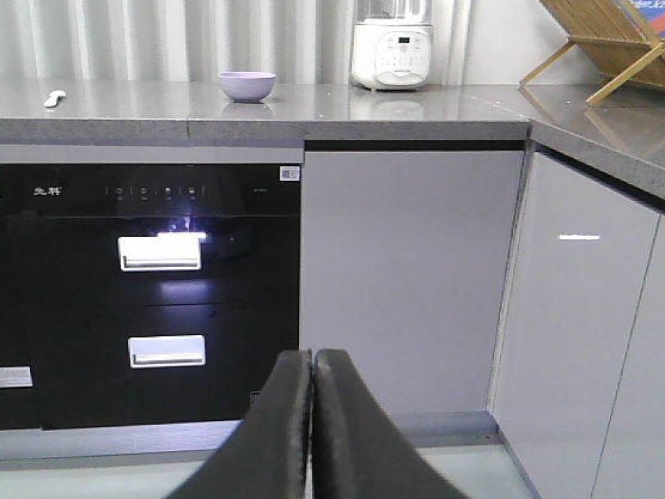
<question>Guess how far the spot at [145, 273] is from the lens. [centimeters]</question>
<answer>It's 122.3 centimeters away.</answer>
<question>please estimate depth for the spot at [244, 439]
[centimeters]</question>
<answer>The camera is 8.3 centimeters from the spot at [244, 439].</answer>
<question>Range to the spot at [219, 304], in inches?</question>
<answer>It's 51.2 inches away.</answer>
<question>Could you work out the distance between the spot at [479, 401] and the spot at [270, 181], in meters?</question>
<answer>Roughly 0.772 meters.</answer>
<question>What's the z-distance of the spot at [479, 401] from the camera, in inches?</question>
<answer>Close to 59.2 inches.</answer>
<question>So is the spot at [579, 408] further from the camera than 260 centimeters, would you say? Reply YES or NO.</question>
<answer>NO</answer>
